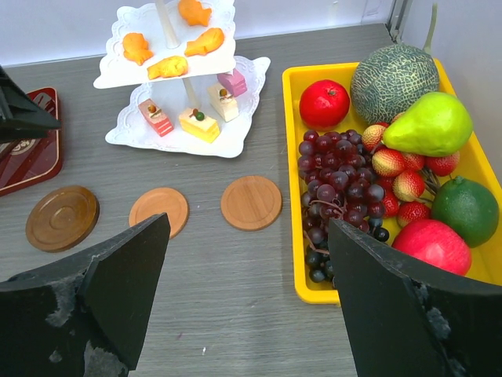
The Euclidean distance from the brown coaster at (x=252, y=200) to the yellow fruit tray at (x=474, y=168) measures twenty-nine centimetres.
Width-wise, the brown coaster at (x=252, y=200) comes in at nine centimetres.
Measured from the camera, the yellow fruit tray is thirty-eight centimetres away.
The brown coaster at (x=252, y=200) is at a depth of forty-five centimetres.
